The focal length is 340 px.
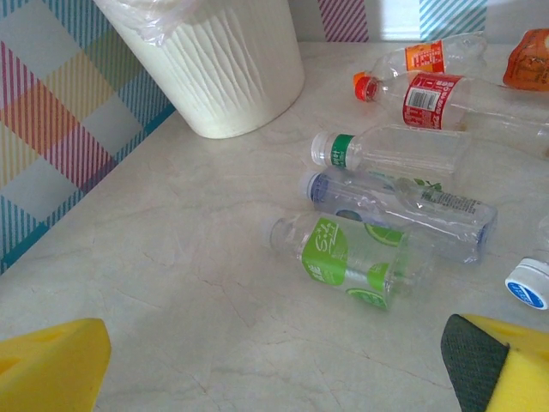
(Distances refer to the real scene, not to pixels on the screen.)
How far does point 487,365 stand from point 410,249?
196 mm

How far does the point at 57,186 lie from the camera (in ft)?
2.002

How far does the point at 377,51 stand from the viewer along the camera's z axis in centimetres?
54.1

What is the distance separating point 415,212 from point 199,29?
1.043ft

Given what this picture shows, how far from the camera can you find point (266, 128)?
51.8 centimetres

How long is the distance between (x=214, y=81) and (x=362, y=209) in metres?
0.272

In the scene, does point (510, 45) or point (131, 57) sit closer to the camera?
point (510, 45)

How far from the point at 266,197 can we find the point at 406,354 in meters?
0.235

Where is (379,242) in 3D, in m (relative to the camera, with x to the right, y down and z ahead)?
(0.087, 0.028, 0.267)

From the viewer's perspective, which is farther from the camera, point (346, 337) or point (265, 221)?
point (265, 221)

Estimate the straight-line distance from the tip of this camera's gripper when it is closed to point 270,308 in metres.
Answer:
0.244

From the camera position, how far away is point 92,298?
423 millimetres

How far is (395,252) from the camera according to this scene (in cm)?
25.8

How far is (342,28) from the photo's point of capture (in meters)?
0.588

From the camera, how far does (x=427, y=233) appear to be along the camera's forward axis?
279mm

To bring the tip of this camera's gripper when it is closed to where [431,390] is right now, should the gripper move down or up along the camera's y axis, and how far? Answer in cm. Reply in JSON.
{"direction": "down", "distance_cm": 9.8}

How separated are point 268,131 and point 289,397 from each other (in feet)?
1.179

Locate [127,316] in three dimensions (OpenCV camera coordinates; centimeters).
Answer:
(-16.5, 12.5, 38.6)

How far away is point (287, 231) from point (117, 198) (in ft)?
1.159

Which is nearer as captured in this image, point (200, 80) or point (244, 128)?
point (200, 80)

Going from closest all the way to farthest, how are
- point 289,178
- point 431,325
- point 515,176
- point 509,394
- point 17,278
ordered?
point 509,394 → point 431,325 → point 515,176 → point 289,178 → point 17,278

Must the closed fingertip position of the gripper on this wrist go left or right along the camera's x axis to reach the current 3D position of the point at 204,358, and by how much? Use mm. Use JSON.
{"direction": "left", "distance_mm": 64}

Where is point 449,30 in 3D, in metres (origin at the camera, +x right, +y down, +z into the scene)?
(0.260, -0.257, 0.486)

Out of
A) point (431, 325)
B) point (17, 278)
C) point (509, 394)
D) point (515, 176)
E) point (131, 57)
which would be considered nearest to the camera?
point (509, 394)

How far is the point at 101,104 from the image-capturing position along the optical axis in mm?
623

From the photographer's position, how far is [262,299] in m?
0.339

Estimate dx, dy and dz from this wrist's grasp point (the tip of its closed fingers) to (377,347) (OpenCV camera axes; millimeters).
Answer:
(86, 79, 182)
